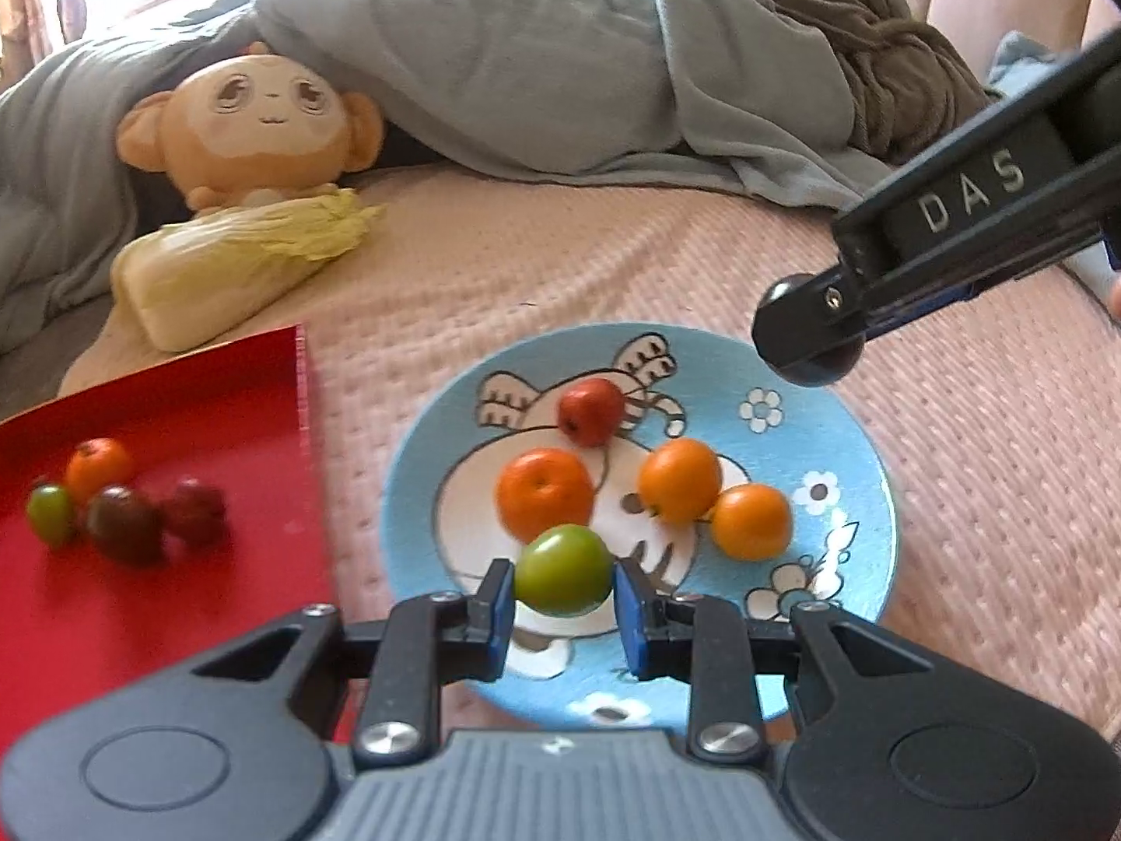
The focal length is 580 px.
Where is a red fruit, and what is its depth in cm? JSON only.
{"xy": [591, 412], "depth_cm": 25.3}
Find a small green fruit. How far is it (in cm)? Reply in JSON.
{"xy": [562, 569], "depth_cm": 14.5}
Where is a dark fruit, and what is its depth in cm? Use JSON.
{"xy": [124, 525], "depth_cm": 19.8}
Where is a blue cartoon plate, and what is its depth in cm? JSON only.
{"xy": [428, 482], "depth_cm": 23.5}
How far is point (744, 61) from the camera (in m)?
0.435
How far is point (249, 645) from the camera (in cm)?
7.8
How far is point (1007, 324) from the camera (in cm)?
32.6
